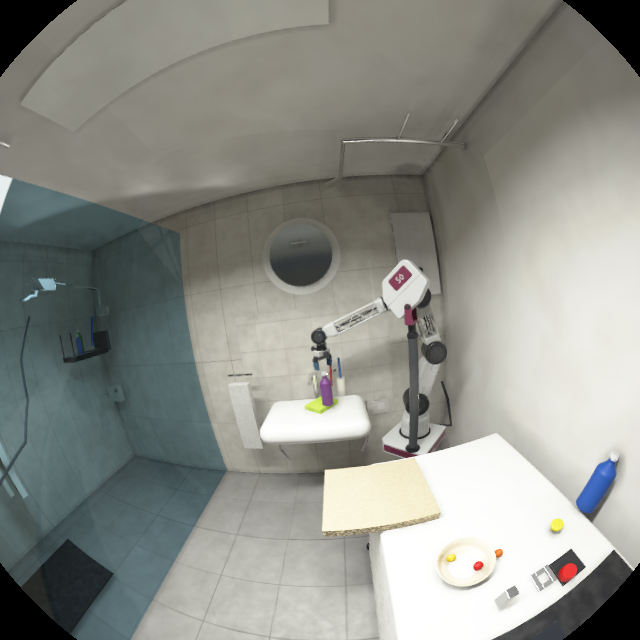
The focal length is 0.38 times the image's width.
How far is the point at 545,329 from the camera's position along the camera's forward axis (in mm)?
719

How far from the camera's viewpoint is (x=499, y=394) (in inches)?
42.53

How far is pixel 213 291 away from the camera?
1854 mm

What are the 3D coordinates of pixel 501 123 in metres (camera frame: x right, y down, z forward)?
(0.849, -0.919, 0.629)

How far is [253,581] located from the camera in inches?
32.41

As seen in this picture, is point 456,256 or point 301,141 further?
point 456,256

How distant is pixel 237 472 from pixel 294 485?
0.644 m

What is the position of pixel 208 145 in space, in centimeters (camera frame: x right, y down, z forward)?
(-62.7, -98.1, 101.2)

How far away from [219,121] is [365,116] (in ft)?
2.473

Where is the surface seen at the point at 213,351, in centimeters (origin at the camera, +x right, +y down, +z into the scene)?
(-90.4, 26.7, 190.8)

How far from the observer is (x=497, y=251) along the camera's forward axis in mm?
1002

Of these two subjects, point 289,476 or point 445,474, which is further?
point 289,476

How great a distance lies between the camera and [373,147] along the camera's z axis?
4.196 ft

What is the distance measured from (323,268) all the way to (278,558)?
2125 mm

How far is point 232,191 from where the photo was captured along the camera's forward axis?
168.1 cm

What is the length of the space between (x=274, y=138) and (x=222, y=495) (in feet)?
9.077

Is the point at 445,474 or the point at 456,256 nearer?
the point at 445,474

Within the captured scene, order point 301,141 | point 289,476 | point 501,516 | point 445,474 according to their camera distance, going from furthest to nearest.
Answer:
point 289,476
point 301,141
point 445,474
point 501,516

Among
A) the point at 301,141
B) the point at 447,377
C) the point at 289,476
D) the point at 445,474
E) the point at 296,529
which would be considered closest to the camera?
the point at 445,474

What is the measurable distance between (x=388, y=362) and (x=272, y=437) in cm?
105.3

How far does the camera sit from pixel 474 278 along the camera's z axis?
128.3 centimetres

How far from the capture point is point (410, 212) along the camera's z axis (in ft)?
5.639

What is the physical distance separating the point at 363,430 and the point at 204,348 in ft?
4.755
